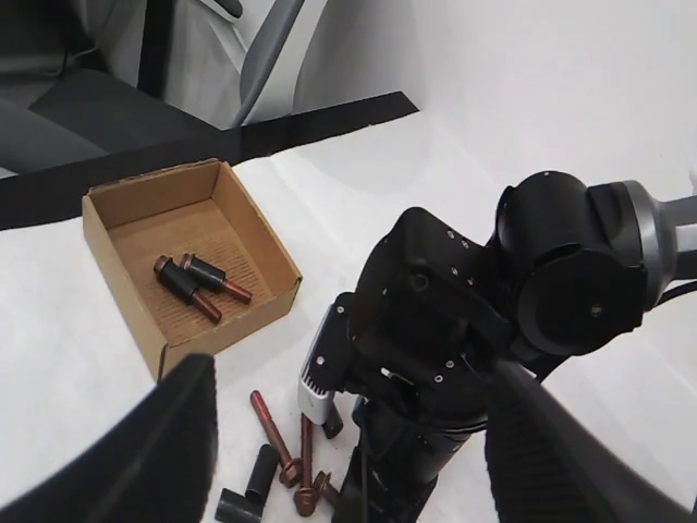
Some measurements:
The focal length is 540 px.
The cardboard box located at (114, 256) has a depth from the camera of 41 cm.
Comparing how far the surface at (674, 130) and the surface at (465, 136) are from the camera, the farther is the surface at (465, 136).
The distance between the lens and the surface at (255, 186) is 59 cm.
